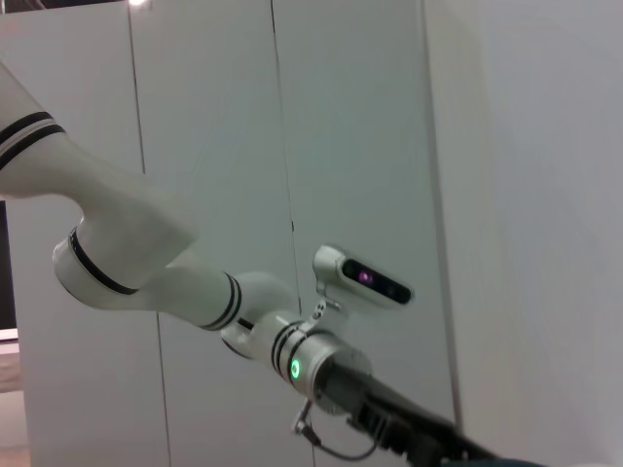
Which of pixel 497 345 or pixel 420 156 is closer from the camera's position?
pixel 497 345

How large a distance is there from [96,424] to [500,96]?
1.259 meters

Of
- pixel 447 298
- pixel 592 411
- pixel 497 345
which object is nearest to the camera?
pixel 592 411

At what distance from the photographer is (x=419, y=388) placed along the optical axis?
1.477 meters

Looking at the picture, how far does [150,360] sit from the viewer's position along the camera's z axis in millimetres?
1526

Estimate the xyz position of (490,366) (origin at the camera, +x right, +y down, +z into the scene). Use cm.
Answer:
(35.7, 27.1, 122.9)

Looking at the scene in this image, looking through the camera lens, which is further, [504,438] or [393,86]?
[393,86]

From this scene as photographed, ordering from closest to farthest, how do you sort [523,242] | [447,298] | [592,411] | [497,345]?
[592,411] < [523,242] < [497,345] < [447,298]

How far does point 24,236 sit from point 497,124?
1198mm

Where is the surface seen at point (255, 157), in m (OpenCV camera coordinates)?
(-0.159, -0.200, 1.490)

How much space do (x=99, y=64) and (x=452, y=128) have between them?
2.906ft

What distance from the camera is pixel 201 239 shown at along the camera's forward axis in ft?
4.905

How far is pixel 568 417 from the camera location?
0.910 metres

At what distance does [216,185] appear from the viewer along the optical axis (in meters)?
1.491

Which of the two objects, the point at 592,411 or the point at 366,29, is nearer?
the point at 592,411

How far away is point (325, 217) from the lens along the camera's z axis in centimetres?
148.6

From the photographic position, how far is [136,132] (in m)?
1.495

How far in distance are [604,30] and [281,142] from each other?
88.4cm

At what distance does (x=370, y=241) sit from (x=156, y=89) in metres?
0.663

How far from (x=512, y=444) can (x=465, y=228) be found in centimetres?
45.3

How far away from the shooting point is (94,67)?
1.493 metres

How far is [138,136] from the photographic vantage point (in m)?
1.496

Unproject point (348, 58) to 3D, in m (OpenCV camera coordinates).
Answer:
(0.078, -0.446, 1.487)
